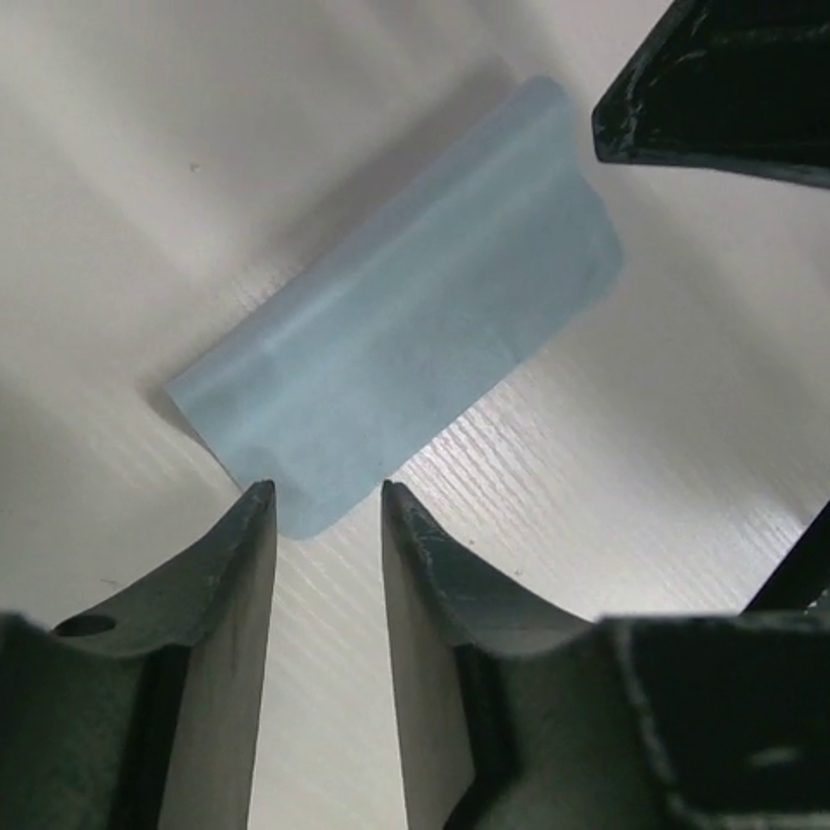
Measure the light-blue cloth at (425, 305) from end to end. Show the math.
True span ≈ 13.9 cm
Endpoints: (230, 471), (580, 175)
Span in the image = √((580 - 230)² + (471 - 175)²) = 458 px
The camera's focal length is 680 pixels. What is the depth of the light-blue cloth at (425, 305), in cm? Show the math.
Depth = focal length · true span / span in the image = 680 · 13.9 / 458 = 20.6 cm
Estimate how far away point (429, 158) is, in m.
0.20
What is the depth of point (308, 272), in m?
0.19
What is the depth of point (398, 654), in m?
0.12
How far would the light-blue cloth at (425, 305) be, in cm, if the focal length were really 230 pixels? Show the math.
Depth = focal length · true span / span in the image = 230 · 13.9 / 458 = 7.0 cm
